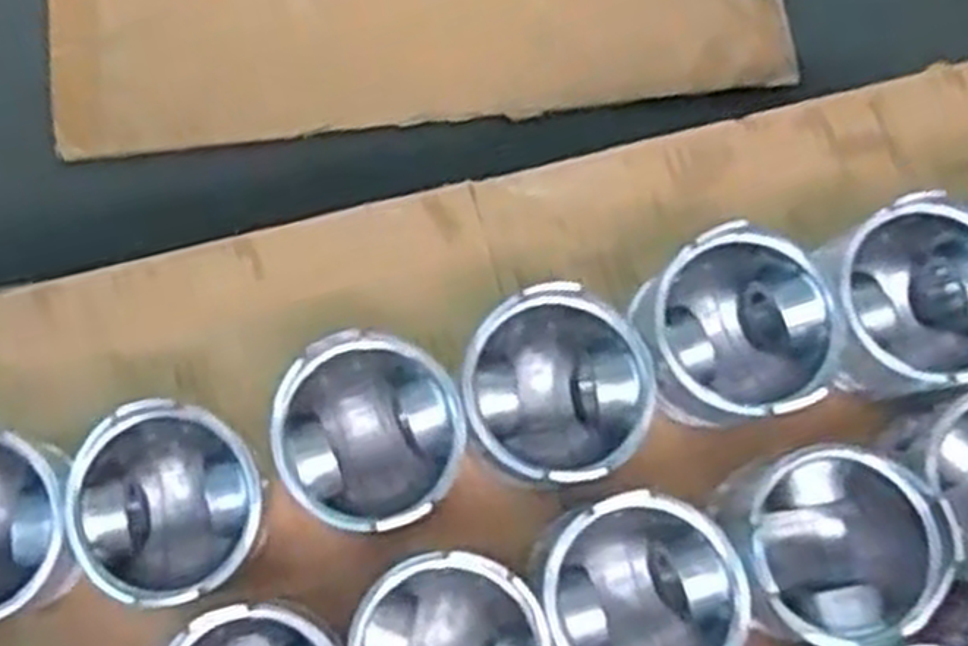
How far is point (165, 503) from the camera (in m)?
0.441
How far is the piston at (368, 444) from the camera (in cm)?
47.5
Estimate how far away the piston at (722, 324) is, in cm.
48.3
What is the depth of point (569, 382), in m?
0.445
